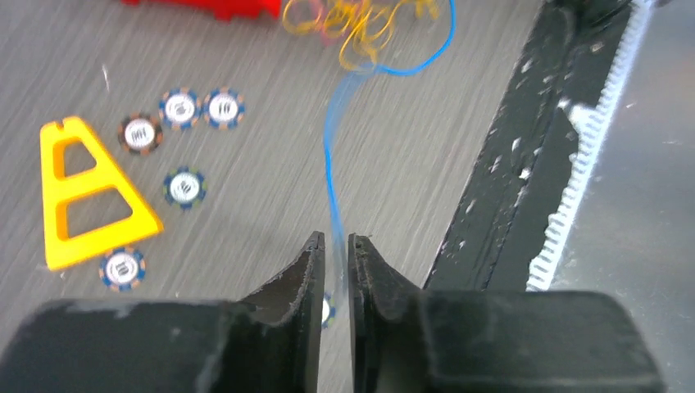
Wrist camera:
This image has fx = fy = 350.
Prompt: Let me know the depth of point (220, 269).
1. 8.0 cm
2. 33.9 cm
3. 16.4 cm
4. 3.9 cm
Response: 2. 33.9 cm

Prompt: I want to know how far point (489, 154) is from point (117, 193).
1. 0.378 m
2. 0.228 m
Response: 1. 0.378 m

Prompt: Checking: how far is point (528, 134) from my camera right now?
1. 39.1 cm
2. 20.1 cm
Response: 1. 39.1 cm

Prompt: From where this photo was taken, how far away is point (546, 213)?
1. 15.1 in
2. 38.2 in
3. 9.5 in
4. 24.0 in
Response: 1. 15.1 in

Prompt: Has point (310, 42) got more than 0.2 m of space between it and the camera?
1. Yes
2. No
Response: 1. Yes

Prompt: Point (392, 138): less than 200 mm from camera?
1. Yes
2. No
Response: 2. No

